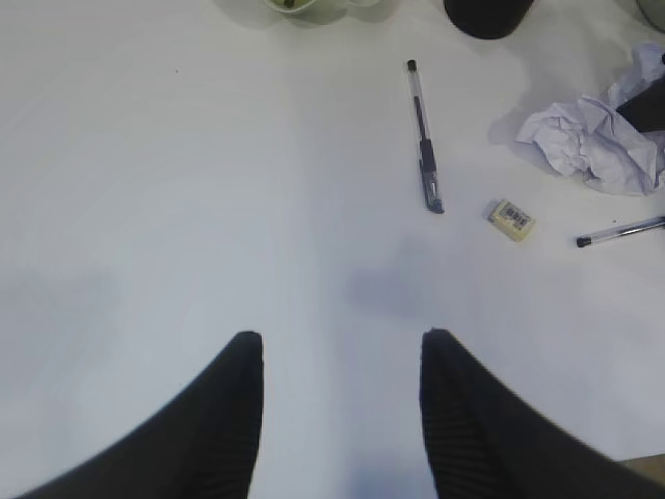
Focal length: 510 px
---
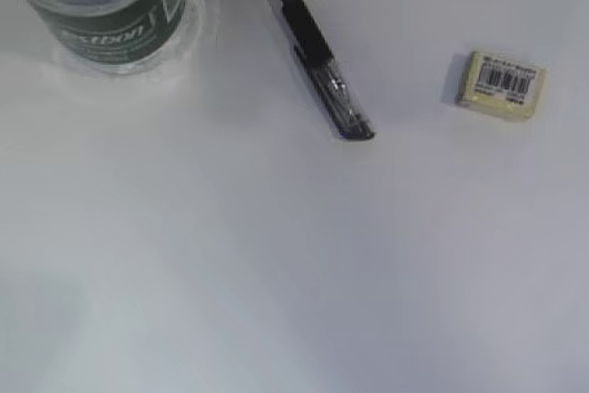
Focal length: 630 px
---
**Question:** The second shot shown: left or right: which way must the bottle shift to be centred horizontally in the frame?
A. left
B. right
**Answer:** B. right

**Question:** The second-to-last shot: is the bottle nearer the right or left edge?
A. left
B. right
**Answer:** B. right

